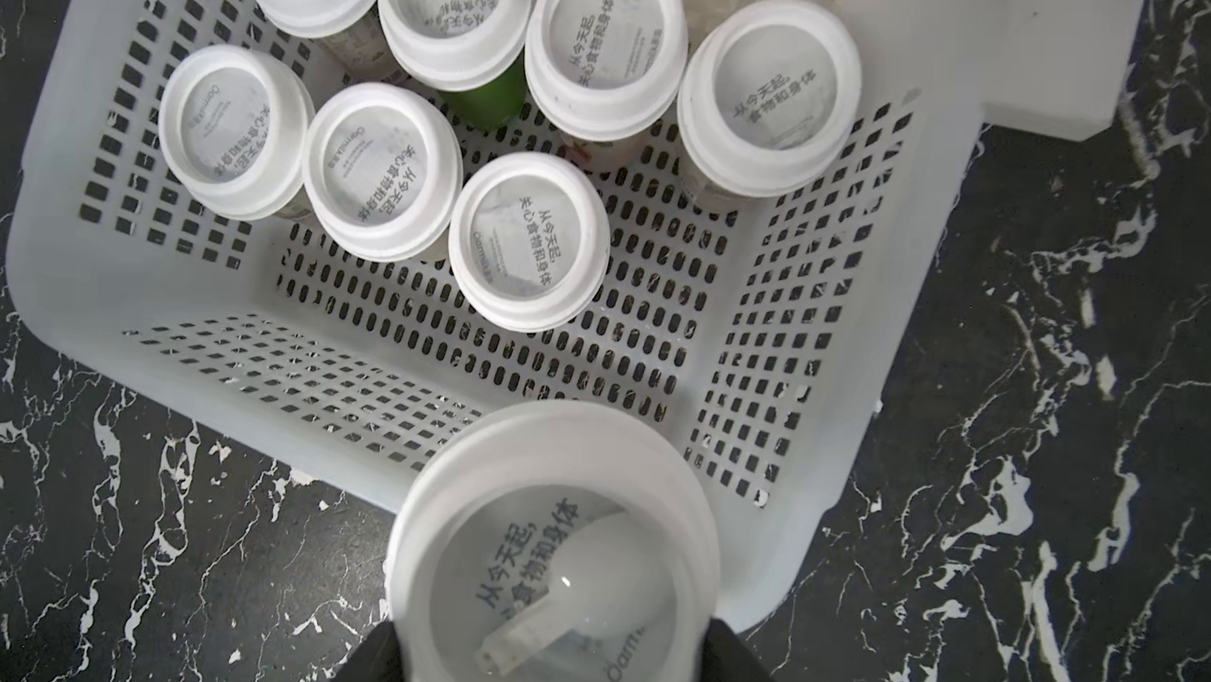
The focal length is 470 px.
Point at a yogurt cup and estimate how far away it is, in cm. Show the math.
Position in the image: (527, 222)
Opposite edges: (448, 242), (609, 242)
Size in pixels = 609 - 448 = 161 px
Physical size ~ 6.9 cm
Depth = focal length * physical size / size in pixels = 470 * 6.9 / 161 = 20.1 cm
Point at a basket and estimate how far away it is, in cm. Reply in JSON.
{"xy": [334, 357], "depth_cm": 27.1}
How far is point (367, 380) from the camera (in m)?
0.257
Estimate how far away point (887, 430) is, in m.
0.267
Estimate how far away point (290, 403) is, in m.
0.206
